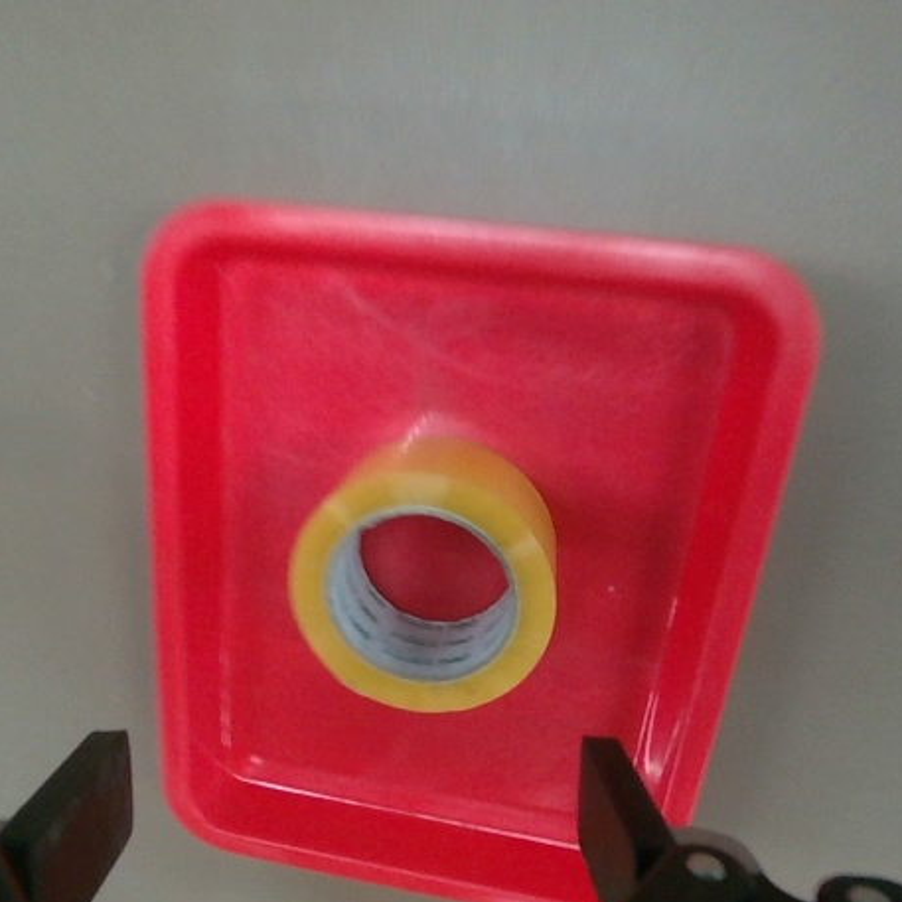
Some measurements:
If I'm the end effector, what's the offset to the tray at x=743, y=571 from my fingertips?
It needs 14.8 cm to the right, 0.3 cm up and 14.9 cm forward.
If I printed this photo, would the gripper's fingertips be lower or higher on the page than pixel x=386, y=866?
The gripper's fingertips are higher in the photo.
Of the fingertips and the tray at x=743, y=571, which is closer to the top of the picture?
The tray at x=743, y=571 is closer to the top edge than the fingertips.
